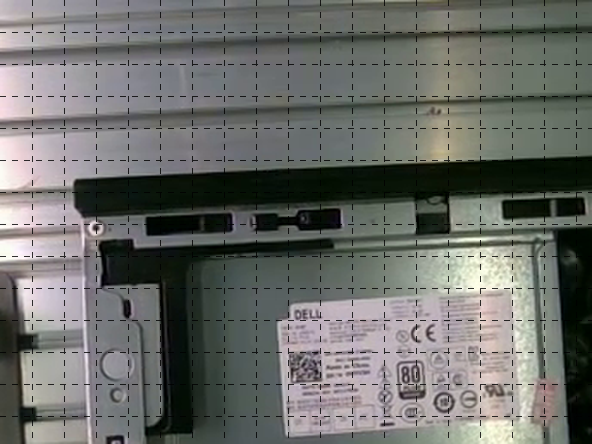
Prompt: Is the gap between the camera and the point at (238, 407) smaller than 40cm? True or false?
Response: True.

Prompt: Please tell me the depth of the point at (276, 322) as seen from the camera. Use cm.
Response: 21.6

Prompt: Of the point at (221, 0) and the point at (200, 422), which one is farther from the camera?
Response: point at (221, 0)

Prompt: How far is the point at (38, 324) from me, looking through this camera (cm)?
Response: 35.3

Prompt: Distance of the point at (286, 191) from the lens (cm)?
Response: 21.1

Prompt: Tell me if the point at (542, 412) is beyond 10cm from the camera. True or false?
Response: True.

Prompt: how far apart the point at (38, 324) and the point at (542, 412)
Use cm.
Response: 25.4

